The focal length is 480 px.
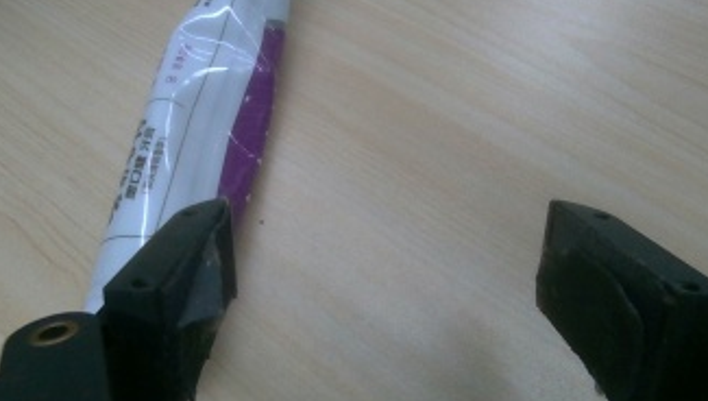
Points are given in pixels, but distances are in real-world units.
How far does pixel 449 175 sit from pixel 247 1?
0.091 metres

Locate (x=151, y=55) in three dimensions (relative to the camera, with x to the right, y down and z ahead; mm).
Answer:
(-81, -58, 185)

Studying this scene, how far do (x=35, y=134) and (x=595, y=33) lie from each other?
219 mm

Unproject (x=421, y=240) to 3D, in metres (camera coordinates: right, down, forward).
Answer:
(0.021, 0.012, 0.147)

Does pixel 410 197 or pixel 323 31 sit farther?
pixel 323 31

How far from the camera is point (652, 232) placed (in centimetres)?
15.0

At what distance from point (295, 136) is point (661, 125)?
13.1 centimetres

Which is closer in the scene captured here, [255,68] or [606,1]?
[255,68]

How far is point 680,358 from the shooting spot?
2.65 inches

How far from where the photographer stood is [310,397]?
0.409 feet

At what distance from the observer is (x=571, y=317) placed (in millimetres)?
86

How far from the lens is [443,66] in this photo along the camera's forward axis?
0.184 metres

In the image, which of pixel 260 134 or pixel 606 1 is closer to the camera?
pixel 260 134

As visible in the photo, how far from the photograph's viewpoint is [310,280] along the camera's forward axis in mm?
141

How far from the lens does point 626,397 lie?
0.073 m

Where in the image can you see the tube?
(210,107)

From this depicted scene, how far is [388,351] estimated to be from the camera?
0.131 m

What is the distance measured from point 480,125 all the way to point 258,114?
3.07 inches
